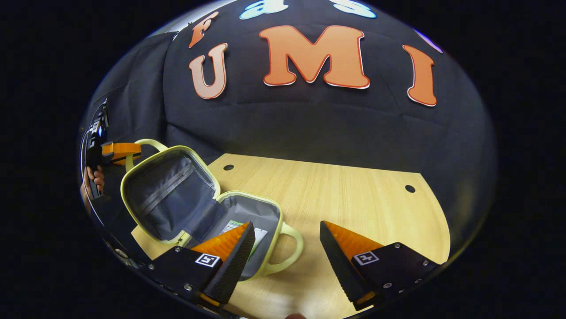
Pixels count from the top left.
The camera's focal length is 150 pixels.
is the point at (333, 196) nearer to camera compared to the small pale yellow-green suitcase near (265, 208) No
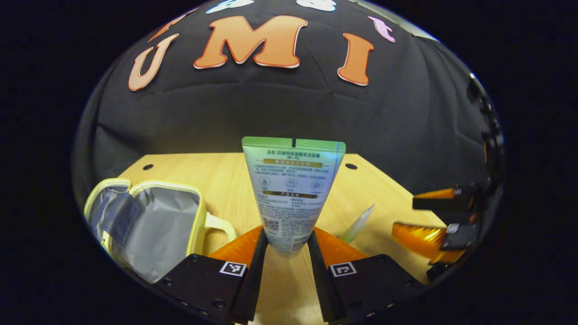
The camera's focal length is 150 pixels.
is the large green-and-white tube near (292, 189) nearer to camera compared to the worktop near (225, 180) Yes
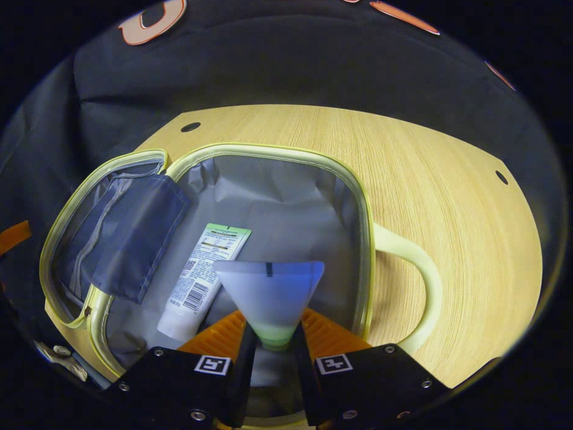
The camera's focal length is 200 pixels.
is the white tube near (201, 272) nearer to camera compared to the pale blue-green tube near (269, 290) No
